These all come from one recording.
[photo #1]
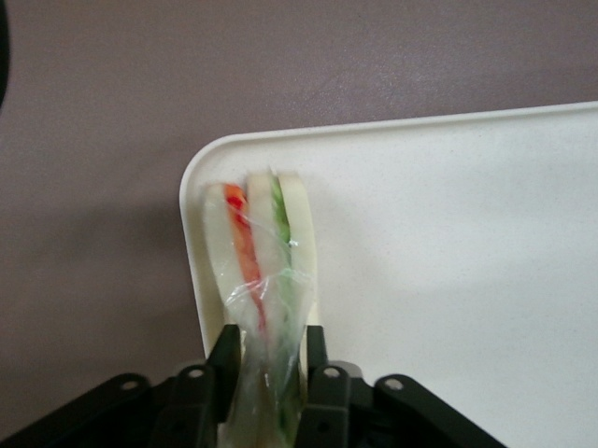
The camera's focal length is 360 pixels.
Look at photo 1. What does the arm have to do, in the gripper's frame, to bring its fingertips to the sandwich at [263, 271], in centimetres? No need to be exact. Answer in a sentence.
Expressed in the hand's own frame, the displacement to the sandwich at [263, 271] is 0 cm left, 4 cm up and 0 cm back.

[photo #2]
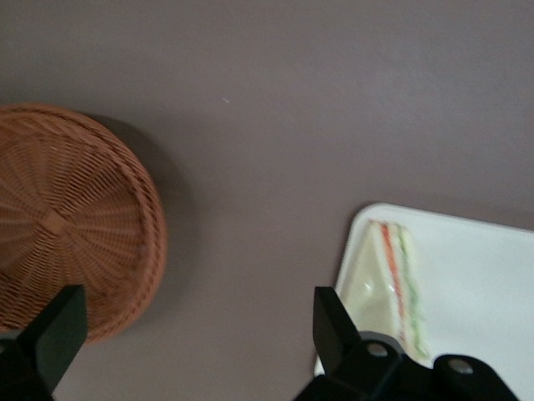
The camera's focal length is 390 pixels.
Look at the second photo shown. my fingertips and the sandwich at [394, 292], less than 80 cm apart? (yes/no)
Yes

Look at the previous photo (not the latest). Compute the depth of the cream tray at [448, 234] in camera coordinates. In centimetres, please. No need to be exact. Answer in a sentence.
The picture puts the cream tray at [448, 234] at a depth of 21 cm.

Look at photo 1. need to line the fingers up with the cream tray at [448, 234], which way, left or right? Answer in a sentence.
The cream tray at [448, 234] is positioned to the gripper's right.

